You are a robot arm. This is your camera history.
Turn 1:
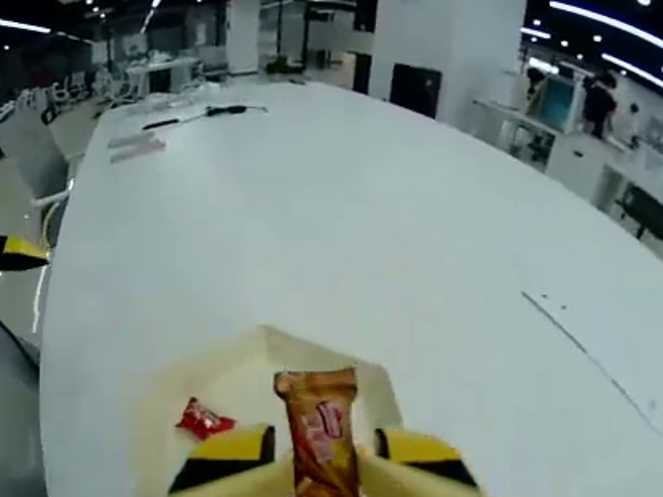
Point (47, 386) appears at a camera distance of 0.220 metres.
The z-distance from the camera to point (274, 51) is 5.525 metres.
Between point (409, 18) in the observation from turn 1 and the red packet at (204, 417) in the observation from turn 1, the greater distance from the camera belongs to point (409, 18) in the observation from turn 1.
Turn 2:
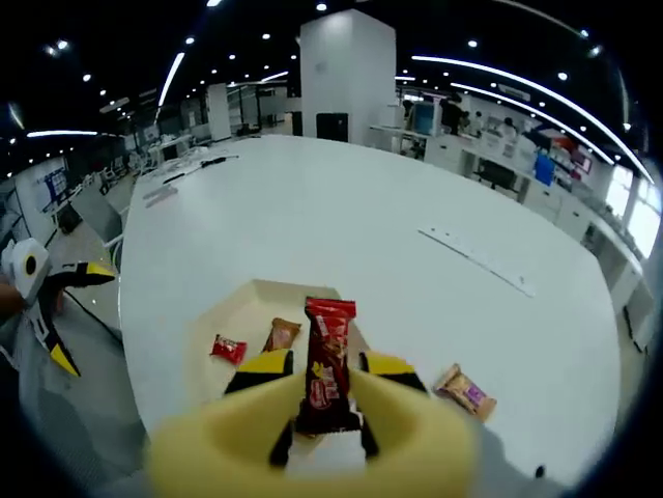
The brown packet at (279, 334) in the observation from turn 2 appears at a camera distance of 0.231 metres.
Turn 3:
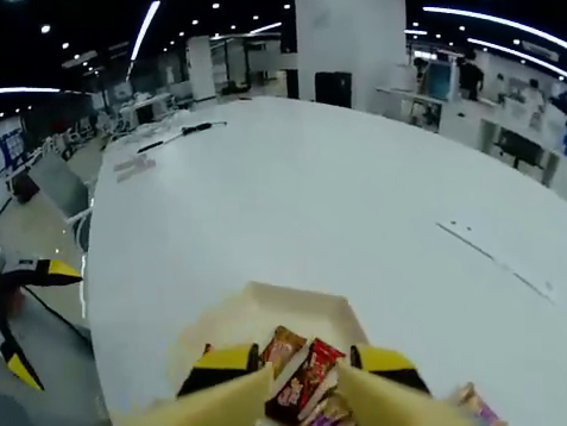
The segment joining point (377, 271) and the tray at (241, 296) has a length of 0.183 metres.
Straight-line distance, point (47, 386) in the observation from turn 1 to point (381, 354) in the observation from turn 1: 0.342 metres.
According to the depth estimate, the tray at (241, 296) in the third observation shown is 0.274 metres from the camera.
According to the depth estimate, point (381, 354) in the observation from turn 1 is 0.305 metres from the camera.
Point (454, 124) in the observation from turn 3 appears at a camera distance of 1.721 metres.
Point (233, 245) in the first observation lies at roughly 0.428 metres from the camera.
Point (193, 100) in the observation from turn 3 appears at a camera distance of 5.444 metres.
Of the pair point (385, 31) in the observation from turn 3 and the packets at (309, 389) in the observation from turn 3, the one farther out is point (385, 31) in the observation from turn 3.
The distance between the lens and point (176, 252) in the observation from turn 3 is 0.384 metres.
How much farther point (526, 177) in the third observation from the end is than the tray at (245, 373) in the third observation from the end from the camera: 0.531 metres.
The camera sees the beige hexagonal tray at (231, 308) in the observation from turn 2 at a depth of 0.257 metres.
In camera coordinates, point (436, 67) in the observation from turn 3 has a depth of 1.681 metres.
